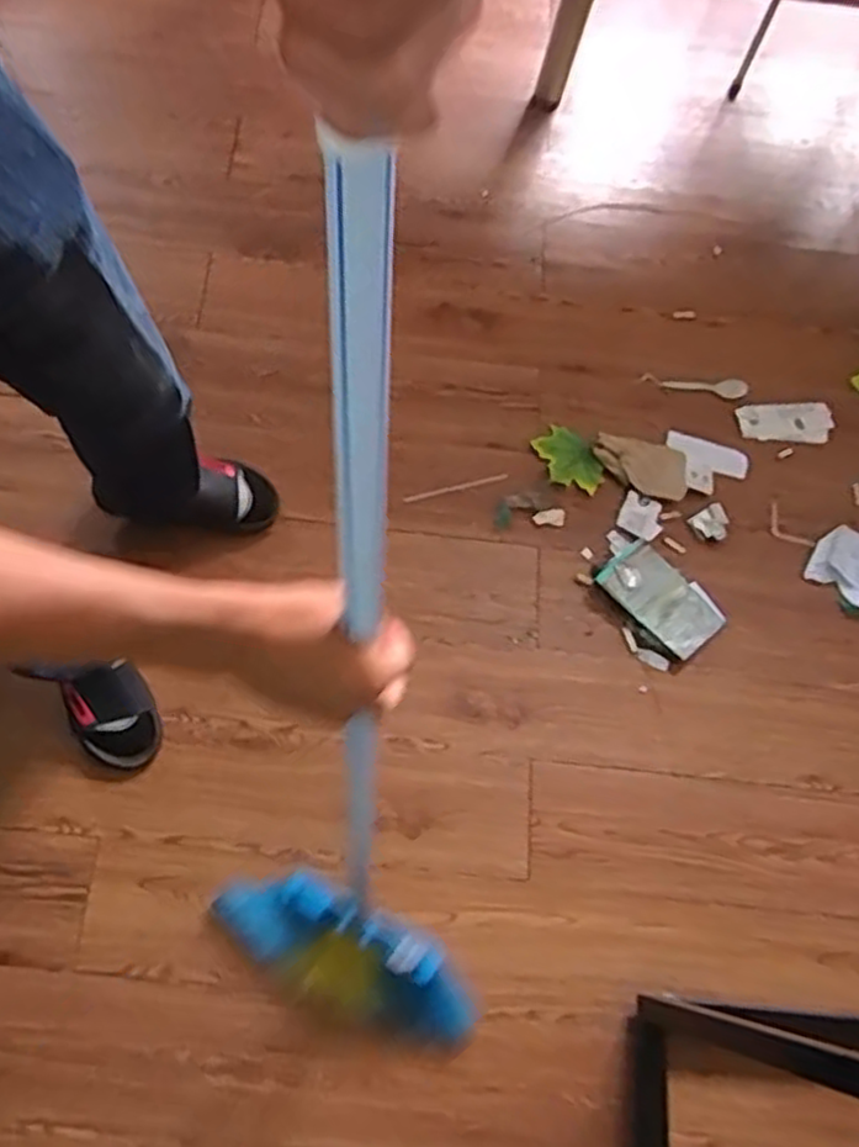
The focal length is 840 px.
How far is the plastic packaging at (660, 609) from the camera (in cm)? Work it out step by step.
Edges: (617, 554), (701, 648)
Physical span across the view ≈ 19.7 cm
Span in pixels = √((701 - 617)² + (648 - 554)²) = 126 px
Depth = focal length × physical span / span in pixels = 840 × 19.7 / 126 = 131.3 cm
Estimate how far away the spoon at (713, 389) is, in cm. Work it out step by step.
Edges: (640, 379), (748, 385)
Physical span across the view ≈ 18.9 cm
Span in pixels = √((748 - 640)² + (385 - 379)²) = 108 px
Depth = focal length × physical span / span in pixels = 840 × 18.9 / 108 = 147.0 cm
